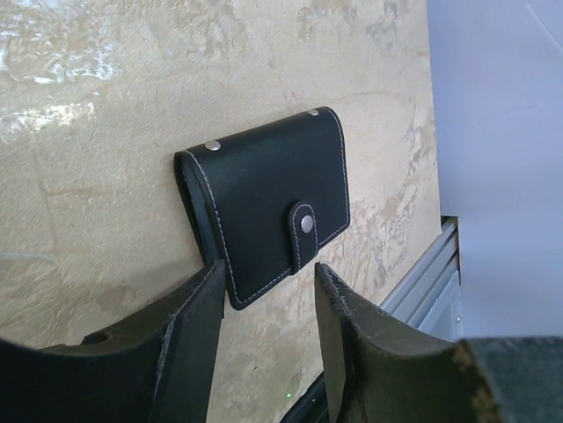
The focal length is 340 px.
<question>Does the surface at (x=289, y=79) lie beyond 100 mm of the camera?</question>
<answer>yes</answer>
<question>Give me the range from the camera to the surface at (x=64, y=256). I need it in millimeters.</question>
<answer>approx. 122 mm</answer>
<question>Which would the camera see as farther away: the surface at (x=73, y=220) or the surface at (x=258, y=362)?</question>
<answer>the surface at (x=258, y=362)</answer>
